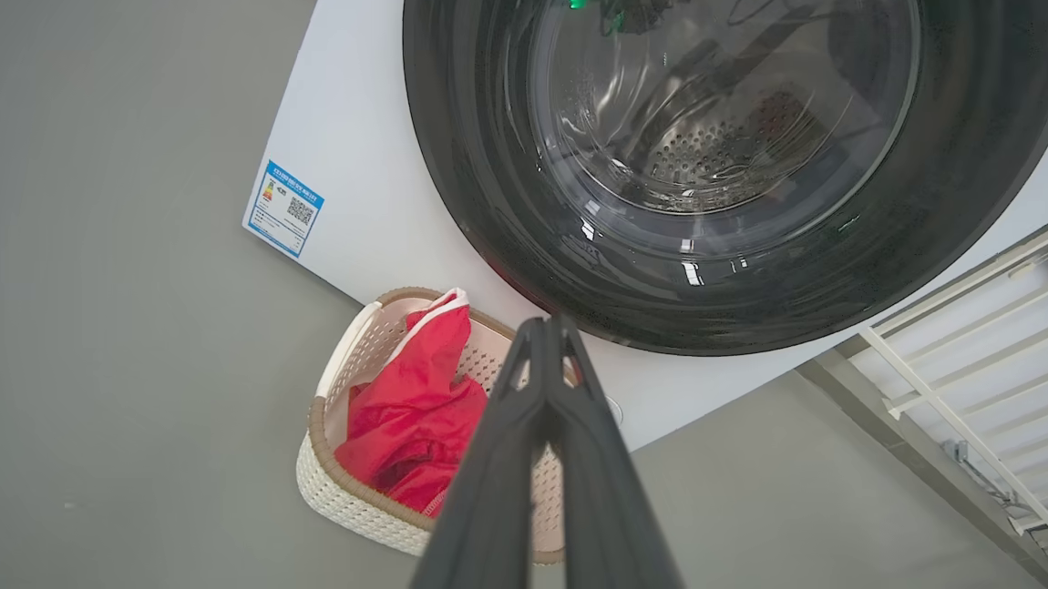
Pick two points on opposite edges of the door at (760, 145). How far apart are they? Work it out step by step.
Physical size ~ 44.6 cm
Opposite edges: (420, 145), (1046, 145)
Size in pixels = 1046 - 420 = 626 px
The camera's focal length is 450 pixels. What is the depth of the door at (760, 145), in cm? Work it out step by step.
Depth = focal length * physical size / size in pixels = 450 * 44.6 / 626 = 32.1 cm
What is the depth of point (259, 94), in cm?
62.3
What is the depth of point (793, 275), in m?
0.382
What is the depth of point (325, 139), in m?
0.406
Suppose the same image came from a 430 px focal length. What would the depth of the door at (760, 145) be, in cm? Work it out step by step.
Depth = focal length * physical size / size in pixels = 430 * 44.6 / 626 = 30.6 cm
